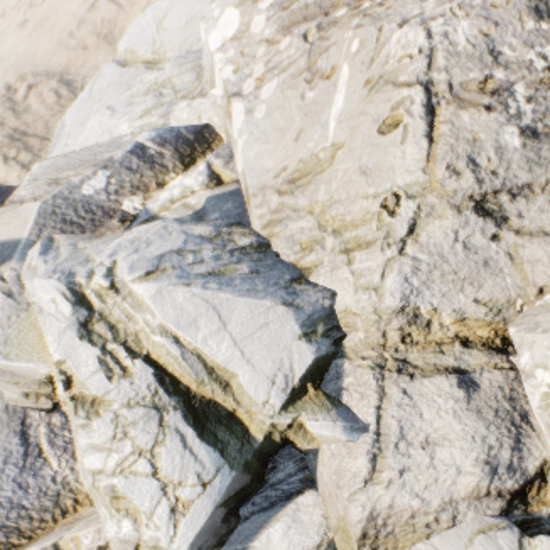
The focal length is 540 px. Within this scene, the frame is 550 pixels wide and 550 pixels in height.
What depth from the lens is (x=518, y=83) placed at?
897 cm

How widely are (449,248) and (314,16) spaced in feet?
20.1

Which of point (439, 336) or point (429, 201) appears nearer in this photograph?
point (439, 336)

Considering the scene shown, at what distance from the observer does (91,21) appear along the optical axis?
3767cm

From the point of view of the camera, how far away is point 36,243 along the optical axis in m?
12.0

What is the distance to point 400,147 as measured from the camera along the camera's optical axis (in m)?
9.10

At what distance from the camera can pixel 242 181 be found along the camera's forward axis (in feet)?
37.0

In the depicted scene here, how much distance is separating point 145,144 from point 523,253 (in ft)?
27.4

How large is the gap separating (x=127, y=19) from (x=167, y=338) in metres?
32.3

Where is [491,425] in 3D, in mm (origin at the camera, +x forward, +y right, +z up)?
(7181, 3129, -2170)

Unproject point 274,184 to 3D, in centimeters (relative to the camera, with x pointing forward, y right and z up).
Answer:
(1050, 7, 159)

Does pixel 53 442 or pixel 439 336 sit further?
pixel 53 442

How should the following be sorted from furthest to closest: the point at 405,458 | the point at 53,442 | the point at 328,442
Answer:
the point at 53,442
the point at 328,442
the point at 405,458

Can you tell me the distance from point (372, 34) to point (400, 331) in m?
5.61

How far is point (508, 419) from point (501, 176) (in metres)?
3.86

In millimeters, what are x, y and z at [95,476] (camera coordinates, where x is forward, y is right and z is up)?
(8281, -2655, -3074)

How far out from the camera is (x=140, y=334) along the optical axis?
8.95m

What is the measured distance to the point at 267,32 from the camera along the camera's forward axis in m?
12.3

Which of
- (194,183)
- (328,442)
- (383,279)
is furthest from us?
(194,183)

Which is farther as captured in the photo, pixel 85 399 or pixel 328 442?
pixel 85 399

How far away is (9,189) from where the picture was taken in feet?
43.1

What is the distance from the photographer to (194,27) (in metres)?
19.9

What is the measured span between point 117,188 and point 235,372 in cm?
574
